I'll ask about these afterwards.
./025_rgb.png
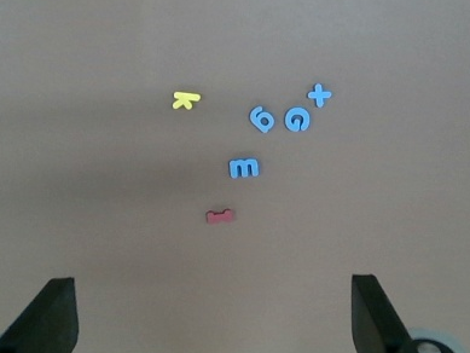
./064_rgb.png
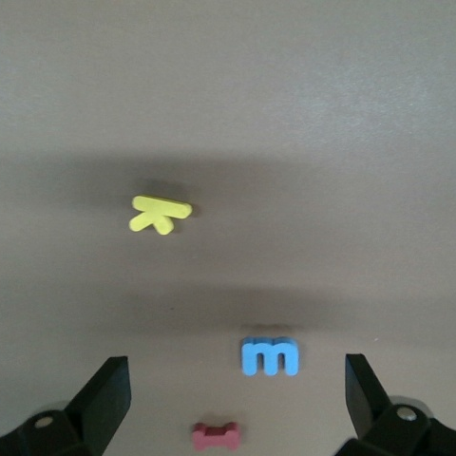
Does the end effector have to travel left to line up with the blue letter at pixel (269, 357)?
no
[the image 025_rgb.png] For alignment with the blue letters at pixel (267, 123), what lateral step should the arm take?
0.045 m to the right
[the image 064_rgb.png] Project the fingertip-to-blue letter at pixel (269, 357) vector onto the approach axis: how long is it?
0.070 m
